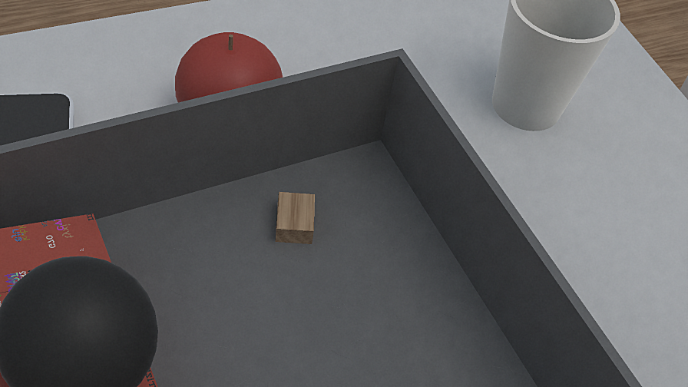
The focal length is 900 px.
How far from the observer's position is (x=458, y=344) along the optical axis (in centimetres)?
48.8

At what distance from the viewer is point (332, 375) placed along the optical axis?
0.467m

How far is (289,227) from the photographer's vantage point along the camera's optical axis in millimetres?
507

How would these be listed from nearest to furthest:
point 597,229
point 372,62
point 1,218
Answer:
point 1,218
point 372,62
point 597,229

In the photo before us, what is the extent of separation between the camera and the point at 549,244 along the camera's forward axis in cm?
54.2

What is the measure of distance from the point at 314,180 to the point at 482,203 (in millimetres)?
116

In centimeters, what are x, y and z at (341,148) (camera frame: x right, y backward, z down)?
(-0.2, -56.3, -2.8)

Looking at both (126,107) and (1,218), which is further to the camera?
(126,107)

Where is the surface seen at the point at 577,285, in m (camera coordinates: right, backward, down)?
(0.136, -0.525, 0.053)

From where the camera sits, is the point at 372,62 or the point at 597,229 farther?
the point at 597,229

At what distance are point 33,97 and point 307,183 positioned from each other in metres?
0.178

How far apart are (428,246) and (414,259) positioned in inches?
0.50

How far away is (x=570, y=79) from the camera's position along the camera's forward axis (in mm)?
557

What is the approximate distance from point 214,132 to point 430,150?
122 millimetres

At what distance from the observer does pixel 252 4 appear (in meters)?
0.647

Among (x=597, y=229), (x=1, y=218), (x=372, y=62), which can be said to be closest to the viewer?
(x=1, y=218)

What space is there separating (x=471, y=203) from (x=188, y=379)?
0.574ft

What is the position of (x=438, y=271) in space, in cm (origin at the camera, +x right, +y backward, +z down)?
(5.4, -51.6, 4.5)

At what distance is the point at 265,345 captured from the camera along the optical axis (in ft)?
1.553

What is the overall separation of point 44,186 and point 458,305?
23.3 centimetres

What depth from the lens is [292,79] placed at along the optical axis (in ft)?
1.632

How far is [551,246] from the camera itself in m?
0.541
